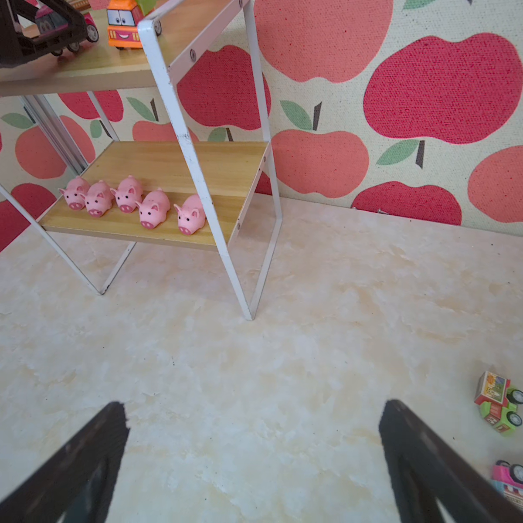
[request] If the camera were pointing due south, would the pig at pixel [192, 215] be east or west of the green-and-orange toy truck at pixel [500, 398]?
[reply] east
[request] If a scanner bar swept this photo starting at its right side, which would it pass over sooner, the pig at pixel [192, 215] or the green-and-orange toy truck at pixel [500, 398]?
[reply] the green-and-orange toy truck
